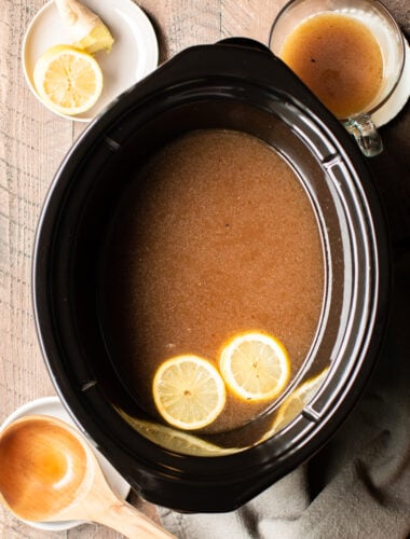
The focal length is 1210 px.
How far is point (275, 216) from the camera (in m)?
0.923
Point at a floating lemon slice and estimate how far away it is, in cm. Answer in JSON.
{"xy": [189, 391], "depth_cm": 92.4}
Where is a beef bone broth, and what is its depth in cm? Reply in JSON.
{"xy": [212, 261], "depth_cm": 92.7}
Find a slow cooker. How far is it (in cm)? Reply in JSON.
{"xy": [81, 259], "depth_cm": 90.6}
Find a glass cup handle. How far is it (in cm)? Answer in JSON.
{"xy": [365, 135], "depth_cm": 91.3}
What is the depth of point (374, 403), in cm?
93.9
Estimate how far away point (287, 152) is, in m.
0.921
